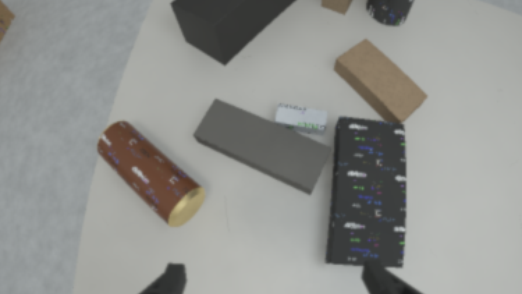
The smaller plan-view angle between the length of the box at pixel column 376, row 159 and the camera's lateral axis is 83°.
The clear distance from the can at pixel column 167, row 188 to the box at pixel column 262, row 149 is 3.7 cm.
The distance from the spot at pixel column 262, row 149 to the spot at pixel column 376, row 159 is 12.0 cm.
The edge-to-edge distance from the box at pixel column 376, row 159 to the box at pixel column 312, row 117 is 1.2 cm.
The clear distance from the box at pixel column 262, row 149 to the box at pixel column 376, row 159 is 0.6 cm.
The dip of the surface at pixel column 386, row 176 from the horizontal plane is 0°.
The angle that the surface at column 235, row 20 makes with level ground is 90°.
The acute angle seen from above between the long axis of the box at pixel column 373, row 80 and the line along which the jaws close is 53°.
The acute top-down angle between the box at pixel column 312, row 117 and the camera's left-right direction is 12°.
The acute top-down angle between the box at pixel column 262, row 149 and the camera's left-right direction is 27°.
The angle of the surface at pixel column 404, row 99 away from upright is 90°.
